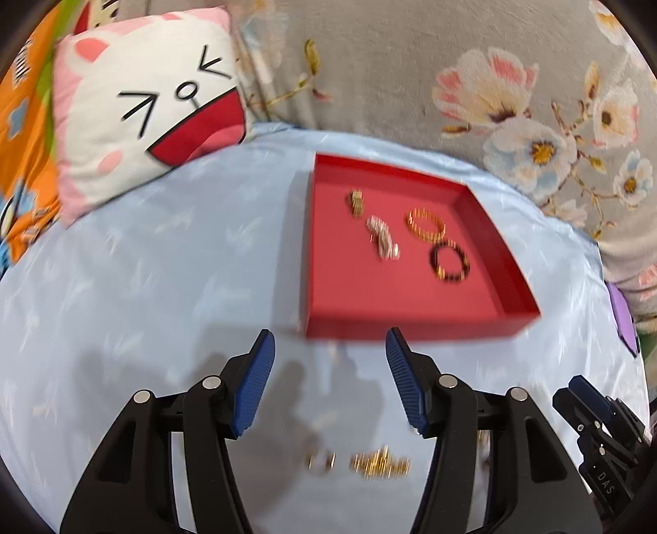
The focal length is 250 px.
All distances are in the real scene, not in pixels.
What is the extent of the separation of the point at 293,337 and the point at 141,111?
34.4cm

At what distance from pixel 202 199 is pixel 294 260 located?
0.155 meters

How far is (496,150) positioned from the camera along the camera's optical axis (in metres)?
0.380

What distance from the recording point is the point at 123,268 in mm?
197

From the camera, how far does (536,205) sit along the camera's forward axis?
1.440 feet

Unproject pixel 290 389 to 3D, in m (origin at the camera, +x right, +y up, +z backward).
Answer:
(-0.027, -0.088, -0.166)

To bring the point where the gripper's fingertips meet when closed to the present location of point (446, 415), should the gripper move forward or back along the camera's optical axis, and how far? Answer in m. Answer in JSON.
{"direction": "back", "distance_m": 0.071}

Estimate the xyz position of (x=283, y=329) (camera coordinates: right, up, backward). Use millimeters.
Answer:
(-37, -50, -197)

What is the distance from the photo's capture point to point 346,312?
0.162 m

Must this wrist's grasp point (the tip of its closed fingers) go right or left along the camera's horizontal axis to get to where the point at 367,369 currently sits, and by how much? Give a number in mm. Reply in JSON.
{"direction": "right", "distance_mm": 30}

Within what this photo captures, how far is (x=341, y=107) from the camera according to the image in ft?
1.314

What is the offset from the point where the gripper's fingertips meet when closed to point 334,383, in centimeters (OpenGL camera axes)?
(0.4, -5.2, -4.4)

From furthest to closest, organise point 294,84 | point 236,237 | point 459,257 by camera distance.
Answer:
point 294,84
point 459,257
point 236,237

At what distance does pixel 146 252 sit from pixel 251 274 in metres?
0.122

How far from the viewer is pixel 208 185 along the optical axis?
0.304m

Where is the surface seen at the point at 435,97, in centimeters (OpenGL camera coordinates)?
(18.6, 29.5, -33.8)

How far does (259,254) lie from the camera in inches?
9.63

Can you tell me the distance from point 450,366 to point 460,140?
41.2 centimetres

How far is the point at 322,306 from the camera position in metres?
0.219

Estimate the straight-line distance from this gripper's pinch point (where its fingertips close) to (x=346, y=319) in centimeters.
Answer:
3.8

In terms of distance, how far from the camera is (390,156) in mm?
417

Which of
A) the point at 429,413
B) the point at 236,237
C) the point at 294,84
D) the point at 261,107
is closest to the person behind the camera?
the point at 429,413

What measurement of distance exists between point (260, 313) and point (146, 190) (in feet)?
0.868

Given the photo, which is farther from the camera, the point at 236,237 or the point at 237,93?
the point at 237,93

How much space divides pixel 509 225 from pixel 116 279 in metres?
0.559

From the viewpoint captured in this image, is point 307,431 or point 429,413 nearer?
point 429,413
